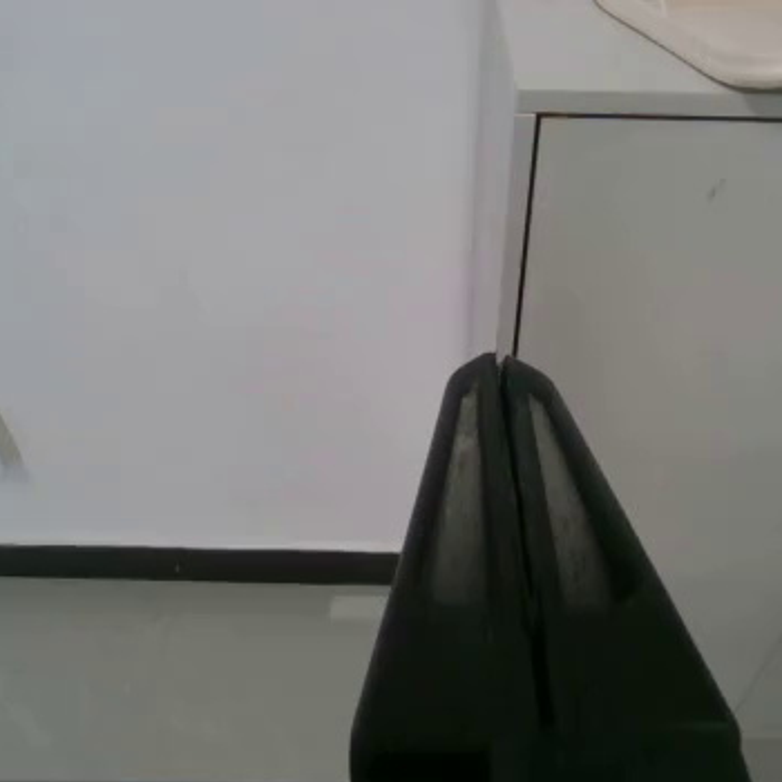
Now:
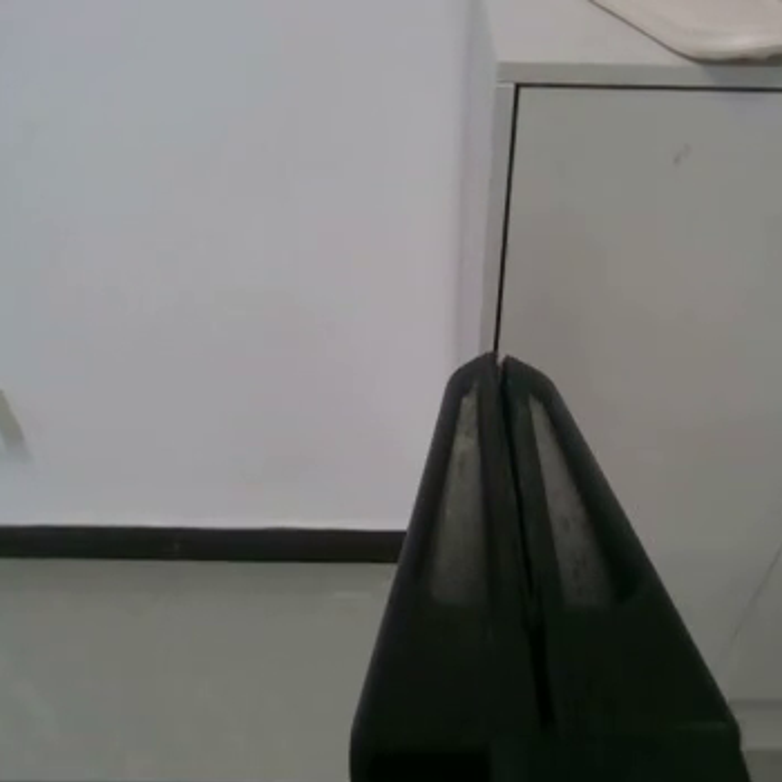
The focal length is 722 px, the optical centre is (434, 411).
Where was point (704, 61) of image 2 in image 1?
[746, 89]
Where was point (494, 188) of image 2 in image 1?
[513, 226]
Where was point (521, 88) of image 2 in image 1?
[543, 118]
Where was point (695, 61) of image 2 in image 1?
[736, 89]
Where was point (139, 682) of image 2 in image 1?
[138, 709]
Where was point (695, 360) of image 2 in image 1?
[726, 404]
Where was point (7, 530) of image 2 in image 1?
[5, 550]
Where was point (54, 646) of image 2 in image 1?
[51, 670]
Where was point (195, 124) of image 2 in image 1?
[196, 139]
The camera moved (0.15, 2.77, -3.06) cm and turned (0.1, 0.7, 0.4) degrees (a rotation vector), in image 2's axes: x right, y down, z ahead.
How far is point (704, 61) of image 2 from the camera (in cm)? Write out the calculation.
In image 1: (746, 89)
Lens distortion: small
Without the rotation = (746, 89) rotated by (-0.1, -0.7, -0.4) degrees = (733, 90)
Shift in x = 733 − 704 = 29 px
Pixels from centre = 733 − 434 = 299 px
Depth = (focal length × move right − pixels from centre × move ahead) / shift = (722 × 0.15 − 299 × (-3.06)) / 29 = (108.3 − (-914.94)) / 29 = 1023.24 / 29 = 35.3 cm
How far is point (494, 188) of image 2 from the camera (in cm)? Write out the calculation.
In image 1: (513, 226)
Lens distortion: small
Without the rotation = (513, 226) rotated by (-0.1, -0.7, -0.4) degrees = (503, 227)
Shift in y = 227 − 188 = 39 px
Pixels from centre = 227 − 411 = -184 px
Depth = (focal length × move down − pixels from centre × move ahead) / shift = (722 × 2.77 − (-184) × (-3.06)) / 39 = (1999.94 − 563.04) / 39 = 1436.9 / 39 = 36.8 cm
